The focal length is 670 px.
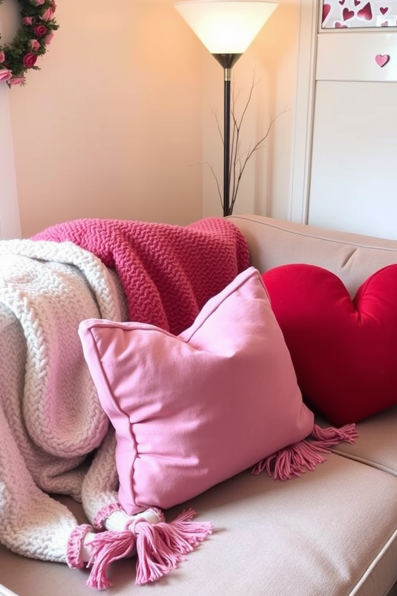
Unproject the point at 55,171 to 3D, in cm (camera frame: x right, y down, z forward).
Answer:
(-46, -41, 216)

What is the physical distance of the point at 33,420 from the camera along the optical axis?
1222 millimetres

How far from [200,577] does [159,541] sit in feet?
0.31

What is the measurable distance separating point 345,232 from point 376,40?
0.68m

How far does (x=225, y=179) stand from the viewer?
2.37 m

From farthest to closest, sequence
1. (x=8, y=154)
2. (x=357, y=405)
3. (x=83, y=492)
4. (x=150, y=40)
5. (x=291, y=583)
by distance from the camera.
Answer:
(x=150, y=40) > (x=8, y=154) > (x=357, y=405) > (x=83, y=492) > (x=291, y=583)

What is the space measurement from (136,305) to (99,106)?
3.53ft

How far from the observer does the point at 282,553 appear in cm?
110

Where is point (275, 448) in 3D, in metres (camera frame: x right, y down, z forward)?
(0.15, 0.30, 1.32)

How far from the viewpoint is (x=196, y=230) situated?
177 cm

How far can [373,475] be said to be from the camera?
1316mm

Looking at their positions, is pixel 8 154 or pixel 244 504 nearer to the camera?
pixel 244 504

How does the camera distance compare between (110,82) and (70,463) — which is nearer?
(70,463)

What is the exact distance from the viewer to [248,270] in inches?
56.5

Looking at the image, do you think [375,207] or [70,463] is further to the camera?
[375,207]

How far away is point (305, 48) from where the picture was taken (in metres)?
2.29

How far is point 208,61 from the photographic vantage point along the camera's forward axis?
2.60 metres

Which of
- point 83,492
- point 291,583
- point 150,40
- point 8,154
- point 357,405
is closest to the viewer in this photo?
point 291,583

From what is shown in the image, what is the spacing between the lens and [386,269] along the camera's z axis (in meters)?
1.61

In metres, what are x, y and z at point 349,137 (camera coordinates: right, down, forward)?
(0.52, -0.55, 2.30)

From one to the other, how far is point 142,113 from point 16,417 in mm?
1490

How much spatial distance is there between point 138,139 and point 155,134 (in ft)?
0.31

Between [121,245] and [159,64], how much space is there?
122 cm
